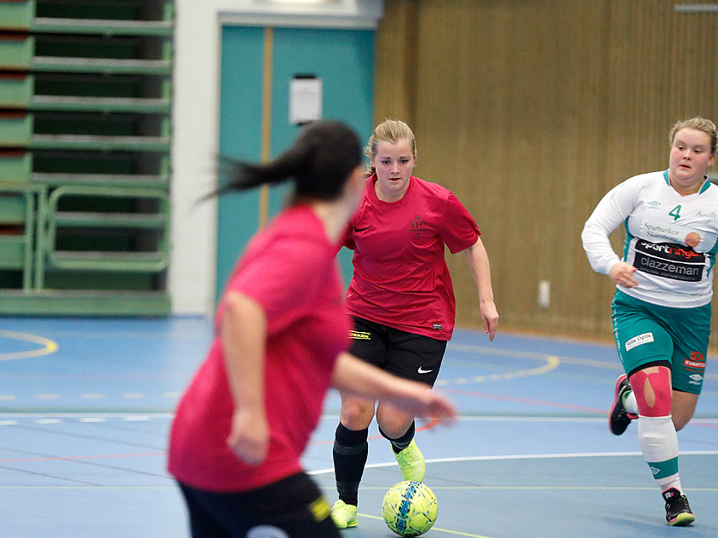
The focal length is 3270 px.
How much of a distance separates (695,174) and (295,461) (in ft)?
26.4

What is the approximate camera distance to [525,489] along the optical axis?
687 inches

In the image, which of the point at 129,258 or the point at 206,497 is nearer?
the point at 206,497

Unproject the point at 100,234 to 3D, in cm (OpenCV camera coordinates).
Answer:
(-280, -37, 3539)

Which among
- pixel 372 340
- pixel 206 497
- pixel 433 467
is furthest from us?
pixel 433 467

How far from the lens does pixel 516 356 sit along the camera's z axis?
100 feet

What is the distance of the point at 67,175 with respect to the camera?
35145 millimetres

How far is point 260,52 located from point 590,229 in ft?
65.1

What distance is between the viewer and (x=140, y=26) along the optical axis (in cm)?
3445

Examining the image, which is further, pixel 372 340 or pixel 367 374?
pixel 372 340

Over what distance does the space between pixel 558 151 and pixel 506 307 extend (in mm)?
2032

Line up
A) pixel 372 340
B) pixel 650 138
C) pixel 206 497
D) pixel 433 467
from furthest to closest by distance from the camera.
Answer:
1. pixel 650 138
2. pixel 433 467
3. pixel 372 340
4. pixel 206 497

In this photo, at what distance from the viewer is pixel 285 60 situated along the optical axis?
117ft

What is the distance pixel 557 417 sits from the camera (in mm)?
23122

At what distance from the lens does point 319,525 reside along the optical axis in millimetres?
7926

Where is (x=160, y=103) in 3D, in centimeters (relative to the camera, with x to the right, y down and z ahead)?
(-211, -176, 3470)

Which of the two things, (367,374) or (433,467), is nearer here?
(367,374)

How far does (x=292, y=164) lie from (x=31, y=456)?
34.8ft

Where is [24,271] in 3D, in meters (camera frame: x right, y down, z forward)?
(-3.48, 0.02, 33.96)

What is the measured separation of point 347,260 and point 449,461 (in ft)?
55.1

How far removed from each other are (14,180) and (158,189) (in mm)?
1636

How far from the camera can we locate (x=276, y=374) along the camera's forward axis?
7.90 metres

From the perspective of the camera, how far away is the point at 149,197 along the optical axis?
35.2 m
